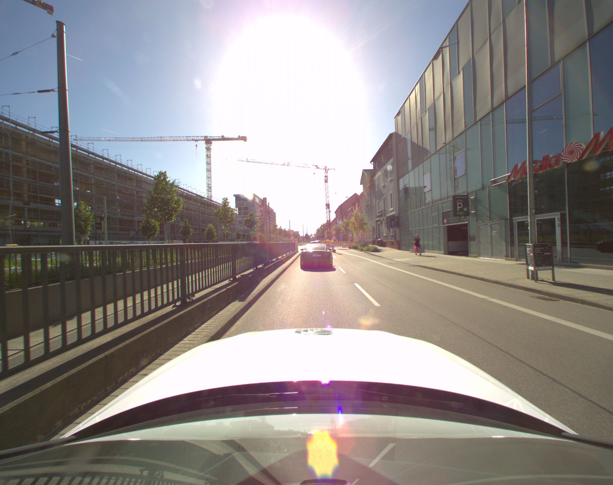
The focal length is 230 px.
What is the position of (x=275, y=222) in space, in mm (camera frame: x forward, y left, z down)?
(53792, 8275, -4428)

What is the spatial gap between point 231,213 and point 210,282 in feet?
68.5

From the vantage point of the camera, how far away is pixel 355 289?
24.3 feet

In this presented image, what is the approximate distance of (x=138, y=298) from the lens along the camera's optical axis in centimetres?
279

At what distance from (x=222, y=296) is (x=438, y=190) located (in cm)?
2144

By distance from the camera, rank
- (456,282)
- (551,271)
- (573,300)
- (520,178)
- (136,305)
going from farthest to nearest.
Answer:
(520,178) → (551,271) → (456,282) → (573,300) → (136,305)

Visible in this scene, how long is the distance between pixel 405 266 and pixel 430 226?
394 inches

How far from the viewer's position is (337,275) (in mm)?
10503

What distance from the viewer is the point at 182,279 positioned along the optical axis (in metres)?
3.73

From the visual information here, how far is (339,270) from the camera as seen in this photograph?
40.0 feet

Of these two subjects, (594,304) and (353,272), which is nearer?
(594,304)

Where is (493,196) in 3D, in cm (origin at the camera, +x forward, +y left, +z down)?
(1430, -1140, -274)

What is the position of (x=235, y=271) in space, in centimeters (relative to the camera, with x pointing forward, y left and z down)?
(628, 207, 82)

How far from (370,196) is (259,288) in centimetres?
4122

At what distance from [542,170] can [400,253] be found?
1432cm

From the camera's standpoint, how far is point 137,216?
2370 inches

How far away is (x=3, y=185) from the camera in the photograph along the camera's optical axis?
35742mm

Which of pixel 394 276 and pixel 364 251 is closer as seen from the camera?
pixel 394 276

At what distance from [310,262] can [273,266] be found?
2786mm

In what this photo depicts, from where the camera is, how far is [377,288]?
7562 mm

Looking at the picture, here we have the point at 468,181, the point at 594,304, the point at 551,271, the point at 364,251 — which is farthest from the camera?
the point at 364,251

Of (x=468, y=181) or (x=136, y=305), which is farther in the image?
(x=468, y=181)

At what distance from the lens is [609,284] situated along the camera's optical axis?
6.73 m
